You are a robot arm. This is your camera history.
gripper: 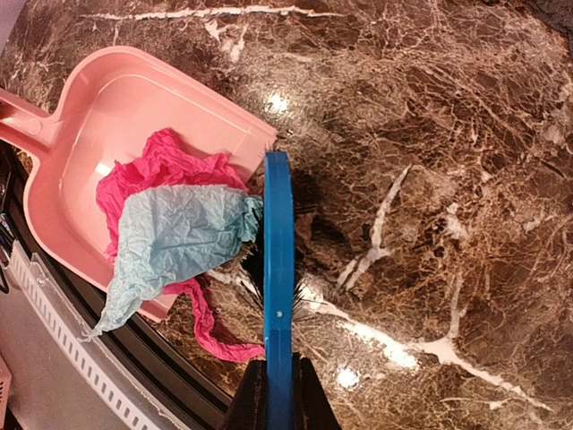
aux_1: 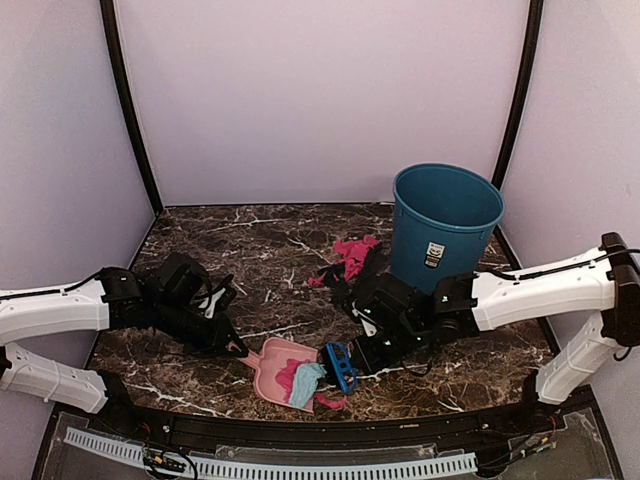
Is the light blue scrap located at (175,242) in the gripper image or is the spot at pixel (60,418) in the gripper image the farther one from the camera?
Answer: spot at pixel (60,418) in the gripper image
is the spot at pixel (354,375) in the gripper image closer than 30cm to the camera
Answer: Yes.
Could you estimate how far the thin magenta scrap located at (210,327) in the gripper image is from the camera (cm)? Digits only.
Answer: 18.2
